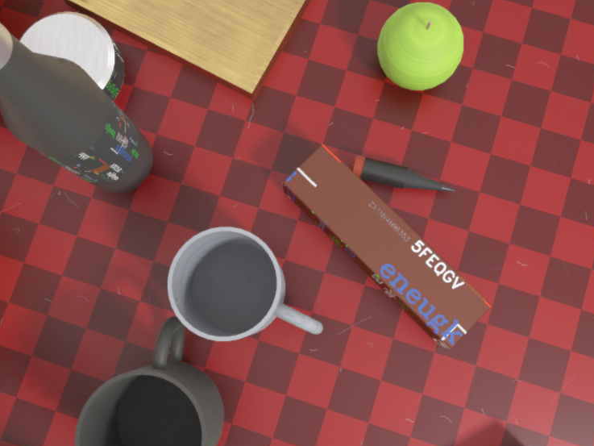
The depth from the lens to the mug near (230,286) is 48.6 cm.
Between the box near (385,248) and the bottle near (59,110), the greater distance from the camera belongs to the box.
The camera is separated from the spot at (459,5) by 52.4 cm.
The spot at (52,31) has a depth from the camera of 49.0 cm.
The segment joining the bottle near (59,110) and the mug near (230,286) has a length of 20.1 cm.
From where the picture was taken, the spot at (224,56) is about 51.8 cm away.
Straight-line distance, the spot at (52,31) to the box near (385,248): 32.5 cm.
